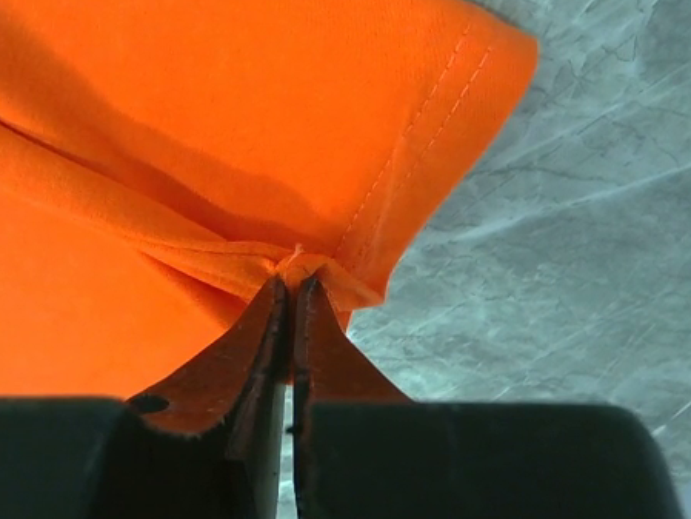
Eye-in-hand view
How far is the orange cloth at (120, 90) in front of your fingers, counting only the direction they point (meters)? 0.043 m
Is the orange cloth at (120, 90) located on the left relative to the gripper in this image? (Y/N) Y
